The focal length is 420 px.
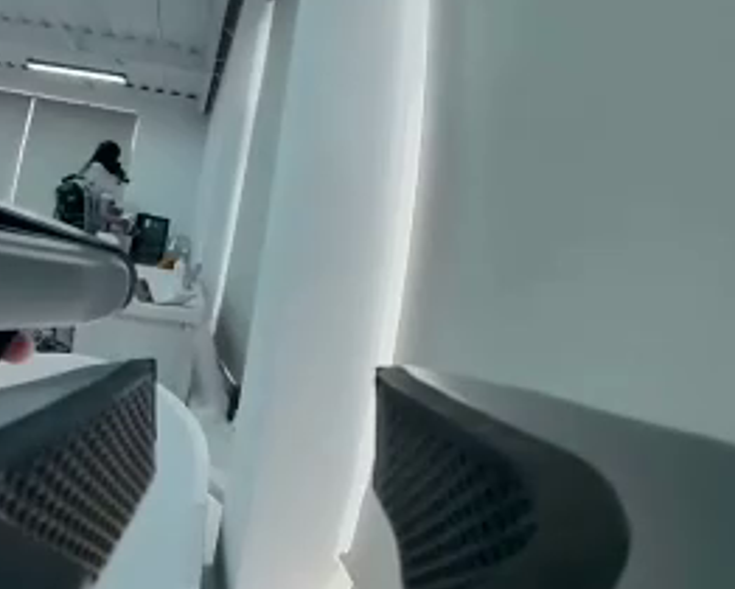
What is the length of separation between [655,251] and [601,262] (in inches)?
1.95

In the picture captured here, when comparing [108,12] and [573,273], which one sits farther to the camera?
[108,12]

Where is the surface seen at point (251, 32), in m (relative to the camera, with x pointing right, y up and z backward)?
(-0.604, 1.406, -1.935)

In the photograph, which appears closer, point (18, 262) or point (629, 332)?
point (18, 262)

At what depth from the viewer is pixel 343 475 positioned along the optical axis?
681 mm

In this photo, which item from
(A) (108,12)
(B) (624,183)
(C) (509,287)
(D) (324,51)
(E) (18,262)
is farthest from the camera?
(A) (108,12)

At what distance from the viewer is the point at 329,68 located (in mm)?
588

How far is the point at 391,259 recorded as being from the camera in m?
0.635

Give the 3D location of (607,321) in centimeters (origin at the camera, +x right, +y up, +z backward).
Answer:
(19.0, -2.9, -34.1)

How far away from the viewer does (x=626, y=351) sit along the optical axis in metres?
0.325

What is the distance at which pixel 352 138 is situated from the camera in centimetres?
58.7

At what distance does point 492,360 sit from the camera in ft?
1.529

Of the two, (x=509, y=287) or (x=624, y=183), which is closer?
(x=624, y=183)

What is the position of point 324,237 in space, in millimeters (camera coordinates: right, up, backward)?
(-61, 80, -605)

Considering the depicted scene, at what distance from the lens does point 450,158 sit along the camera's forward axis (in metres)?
0.534

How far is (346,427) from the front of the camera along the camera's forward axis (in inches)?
26.24

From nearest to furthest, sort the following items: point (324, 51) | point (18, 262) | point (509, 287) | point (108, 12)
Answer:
point (18, 262), point (509, 287), point (324, 51), point (108, 12)

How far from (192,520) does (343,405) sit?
0.379 m

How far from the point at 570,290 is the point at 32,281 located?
0.385 meters

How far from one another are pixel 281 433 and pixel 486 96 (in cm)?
53.0

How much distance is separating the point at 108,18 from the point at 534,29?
3.395 meters

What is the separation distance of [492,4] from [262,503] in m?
0.754

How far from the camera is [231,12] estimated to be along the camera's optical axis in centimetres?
223.3
